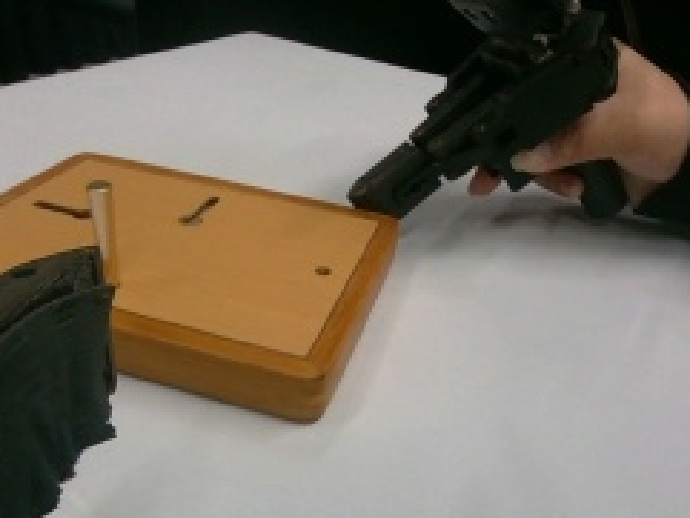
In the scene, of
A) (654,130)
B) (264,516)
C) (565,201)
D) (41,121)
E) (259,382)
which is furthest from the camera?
(41,121)

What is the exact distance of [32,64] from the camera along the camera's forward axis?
2.142 m

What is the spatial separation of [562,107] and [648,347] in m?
0.109

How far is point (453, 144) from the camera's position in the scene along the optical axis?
27.7 cm

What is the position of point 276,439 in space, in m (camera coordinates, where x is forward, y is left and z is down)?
(0.201, 0.022, 0.058)

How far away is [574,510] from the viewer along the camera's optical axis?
7.30 inches

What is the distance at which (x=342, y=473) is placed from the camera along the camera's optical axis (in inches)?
7.53

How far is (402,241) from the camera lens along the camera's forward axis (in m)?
0.316

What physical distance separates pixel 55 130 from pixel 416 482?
1.099 feet

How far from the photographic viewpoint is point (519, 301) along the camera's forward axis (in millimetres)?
280

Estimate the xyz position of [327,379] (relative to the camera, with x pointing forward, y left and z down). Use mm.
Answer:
(203, 5, 39)

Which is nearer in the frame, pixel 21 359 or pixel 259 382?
pixel 21 359

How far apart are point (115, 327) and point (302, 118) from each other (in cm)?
28.6

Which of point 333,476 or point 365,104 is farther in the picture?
point 365,104

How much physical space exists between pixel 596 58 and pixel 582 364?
0.129 meters

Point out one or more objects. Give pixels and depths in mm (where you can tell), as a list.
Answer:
- small upright peg (98,233)
- board (181,264): 246 mm

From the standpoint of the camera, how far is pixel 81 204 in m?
0.283

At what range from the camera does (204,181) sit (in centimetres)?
30.8
